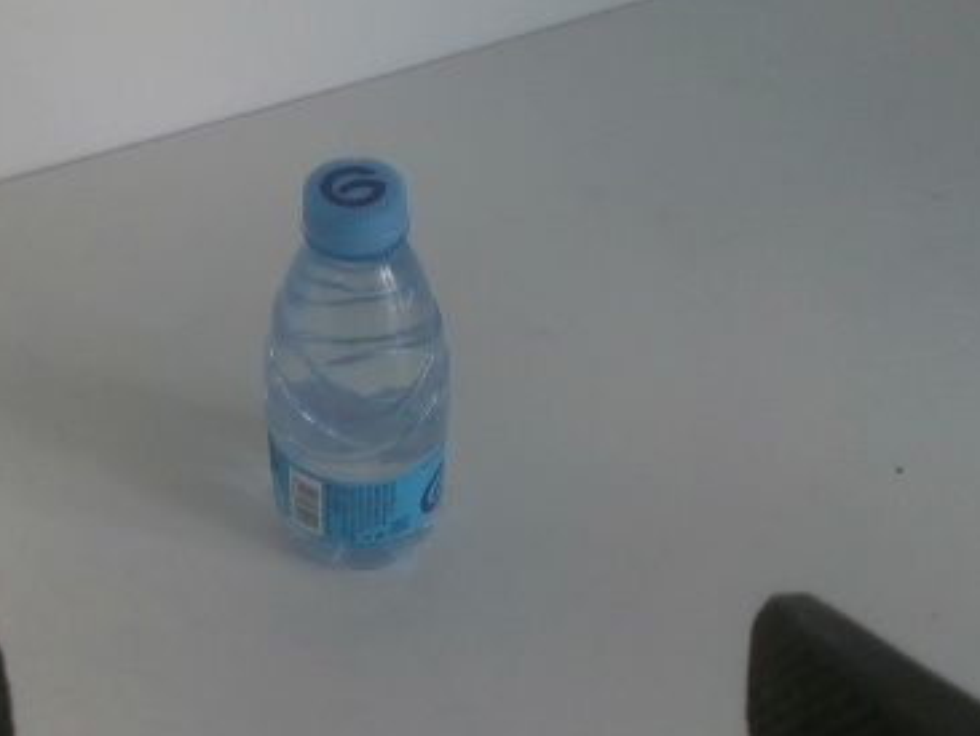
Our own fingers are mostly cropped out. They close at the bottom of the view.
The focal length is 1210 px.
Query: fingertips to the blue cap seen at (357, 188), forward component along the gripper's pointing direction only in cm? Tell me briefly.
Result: Roughly 25.5 cm.
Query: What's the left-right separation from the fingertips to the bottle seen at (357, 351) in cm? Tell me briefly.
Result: Estimate: 0.2 cm left.
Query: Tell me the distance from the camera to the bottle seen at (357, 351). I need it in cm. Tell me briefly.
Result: That's 38.3 cm.
